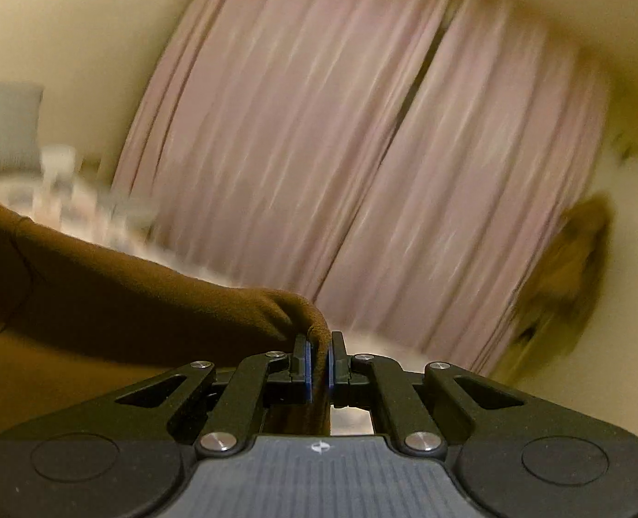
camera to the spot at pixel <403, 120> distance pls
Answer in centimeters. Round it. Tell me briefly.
The camera sees the spot at pixel <403, 120> at a depth of 152cm.
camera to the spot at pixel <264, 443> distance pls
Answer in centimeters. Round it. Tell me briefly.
The camera sees the spot at pixel <264, 443> at a depth of 6cm.
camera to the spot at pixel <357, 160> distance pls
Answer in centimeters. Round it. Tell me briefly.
The camera sees the spot at pixel <357, 160> at a depth of 160cm.
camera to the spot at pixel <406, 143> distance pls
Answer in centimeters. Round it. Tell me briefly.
The camera sees the spot at pixel <406, 143> at a depth of 155cm.
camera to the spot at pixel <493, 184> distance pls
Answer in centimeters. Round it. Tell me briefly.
The camera sees the spot at pixel <493, 184> at a depth of 154cm.
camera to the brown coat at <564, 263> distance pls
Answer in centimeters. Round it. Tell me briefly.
The camera sees the brown coat at <564, 263> at a depth of 148cm.
